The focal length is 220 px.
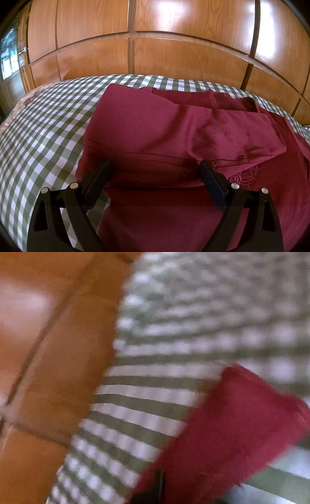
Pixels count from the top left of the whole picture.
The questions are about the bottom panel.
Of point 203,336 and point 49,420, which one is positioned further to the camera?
point 49,420

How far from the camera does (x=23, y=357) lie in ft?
1.094

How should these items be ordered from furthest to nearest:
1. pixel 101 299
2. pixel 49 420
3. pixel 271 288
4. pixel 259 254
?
pixel 101 299 → pixel 49 420 → pixel 259 254 → pixel 271 288

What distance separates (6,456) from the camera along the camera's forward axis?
306mm

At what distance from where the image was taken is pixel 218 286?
24.5cm

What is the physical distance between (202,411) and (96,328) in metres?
0.324

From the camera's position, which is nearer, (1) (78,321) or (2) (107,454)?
(2) (107,454)

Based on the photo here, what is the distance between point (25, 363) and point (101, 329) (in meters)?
0.160

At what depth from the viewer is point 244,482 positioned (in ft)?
0.355

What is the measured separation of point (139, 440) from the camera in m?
0.202

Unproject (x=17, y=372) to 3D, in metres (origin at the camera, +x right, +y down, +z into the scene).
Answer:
(-0.237, -0.021, 0.326)

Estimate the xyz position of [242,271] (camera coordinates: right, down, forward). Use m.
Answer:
(0.101, -0.134, 0.225)

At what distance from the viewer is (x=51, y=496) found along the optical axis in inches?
10.64

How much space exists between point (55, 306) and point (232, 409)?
36.4 centimetres

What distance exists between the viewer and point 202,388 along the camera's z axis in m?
0.179

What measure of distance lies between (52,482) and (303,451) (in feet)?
1.339

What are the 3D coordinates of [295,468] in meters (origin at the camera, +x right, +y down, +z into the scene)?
(0.078, 0.046, 0.094)

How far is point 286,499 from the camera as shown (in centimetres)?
8.8

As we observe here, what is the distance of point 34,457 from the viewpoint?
33.6 cm

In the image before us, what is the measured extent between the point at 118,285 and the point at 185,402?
0.349 m

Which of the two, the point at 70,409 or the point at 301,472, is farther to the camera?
the point at 70,409

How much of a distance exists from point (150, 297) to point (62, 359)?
0.187 metres

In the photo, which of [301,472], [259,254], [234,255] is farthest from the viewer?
[234,255]
